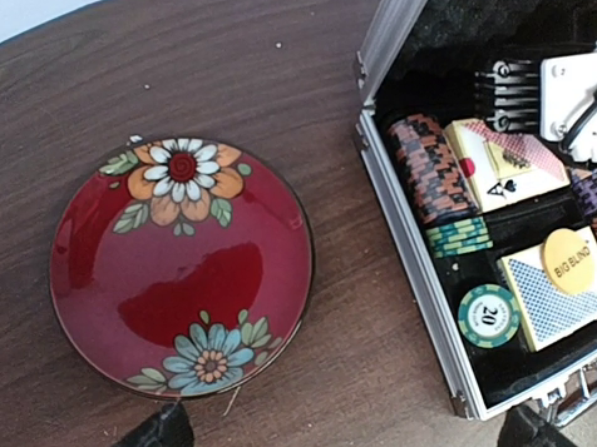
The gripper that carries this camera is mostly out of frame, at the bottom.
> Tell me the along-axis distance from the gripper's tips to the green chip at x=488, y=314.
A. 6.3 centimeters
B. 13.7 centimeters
B. 13.7 centimeters
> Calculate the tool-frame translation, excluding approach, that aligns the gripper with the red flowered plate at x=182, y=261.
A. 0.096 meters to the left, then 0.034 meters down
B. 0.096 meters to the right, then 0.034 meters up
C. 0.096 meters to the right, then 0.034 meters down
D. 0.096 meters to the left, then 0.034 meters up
A. 0.096 meters to the left, then 0.034 meters down
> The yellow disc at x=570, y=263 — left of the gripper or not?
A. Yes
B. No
B. No
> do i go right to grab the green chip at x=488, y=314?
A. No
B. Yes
B. Yes
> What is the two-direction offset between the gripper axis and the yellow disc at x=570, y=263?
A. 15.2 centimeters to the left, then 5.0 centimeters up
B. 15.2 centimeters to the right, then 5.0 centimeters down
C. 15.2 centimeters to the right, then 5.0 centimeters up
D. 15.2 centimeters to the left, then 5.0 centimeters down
B. 15.2 centimeters to the right, then 5.0 centimeters down
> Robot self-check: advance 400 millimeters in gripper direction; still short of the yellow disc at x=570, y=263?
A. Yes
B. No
B. No
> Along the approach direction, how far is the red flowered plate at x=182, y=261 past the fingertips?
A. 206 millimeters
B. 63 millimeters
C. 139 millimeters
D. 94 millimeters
C. 139 millimeters
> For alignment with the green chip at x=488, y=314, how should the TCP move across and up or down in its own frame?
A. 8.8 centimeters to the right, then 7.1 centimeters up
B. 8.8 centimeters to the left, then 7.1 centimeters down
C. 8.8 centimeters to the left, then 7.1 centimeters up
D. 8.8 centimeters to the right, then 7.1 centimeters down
D. 8.8 centimeters to the right, then 7.1 centimeters down
